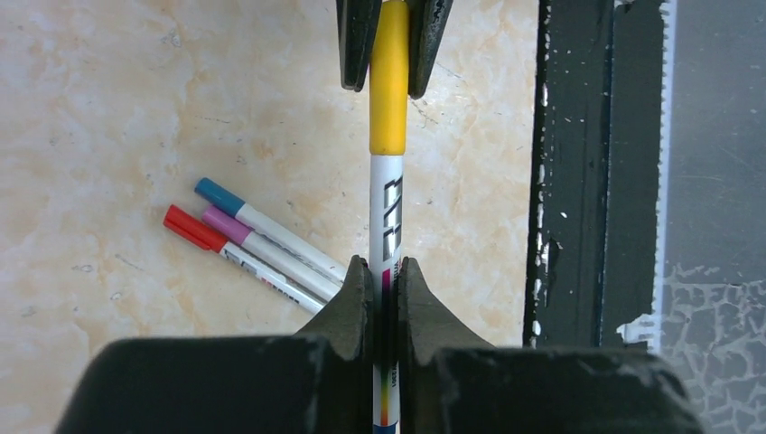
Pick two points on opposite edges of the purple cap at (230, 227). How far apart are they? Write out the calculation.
Physical span: about 2.9 cm
Endpoints: (206, 211), (245, 237)
Span in the image = sqrt((245 - 206)^2 + (237 - 211)^2) = 47 px
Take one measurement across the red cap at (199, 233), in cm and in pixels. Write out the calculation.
Physical span: about 3.9 cm
Endpoints: (166, 213), (221, 247)
Span in the image = sqrt((221 - 166)^2 + (247 - 213)^2) = 65 px
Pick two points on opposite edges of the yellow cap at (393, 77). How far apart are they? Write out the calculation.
Physical span: about 1.1 cm
Endpoints: (369, 77), (407, 77)
Span in the image = 407 - 369 = 38 px
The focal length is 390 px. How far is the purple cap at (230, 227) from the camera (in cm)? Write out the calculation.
Distance from the camera = focal length * physical span / span in the image = 390 * 2.9 / 47 = 24.1 cm
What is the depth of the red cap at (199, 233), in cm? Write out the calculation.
Distance from the camera = focal length * physical span / span in the image = 390 * 3.9 / 65 = 23.4 cm
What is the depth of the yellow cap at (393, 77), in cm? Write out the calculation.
Distance from the camera = focal length * physical span / span in the image = 390 * 1.1 / 38 = 11.3 cm
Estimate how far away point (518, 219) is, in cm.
31.2
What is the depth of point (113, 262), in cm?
24.3
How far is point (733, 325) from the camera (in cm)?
36.2
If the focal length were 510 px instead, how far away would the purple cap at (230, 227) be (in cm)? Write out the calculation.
Distance from the camera = focal length * physical span / span in the image = 510 * 2.9 / 47 = 31.5 cm
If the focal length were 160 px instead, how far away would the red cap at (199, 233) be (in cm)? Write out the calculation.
Distance from the camera = focal length * physical span / span in the image = 160 * 3.9 / 65 = 9.6 cm
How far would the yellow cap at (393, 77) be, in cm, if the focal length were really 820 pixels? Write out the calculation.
Distance from the camera = focal length * physical span / span in the image = 820 * 1.1 / 38 = 23.7 cm
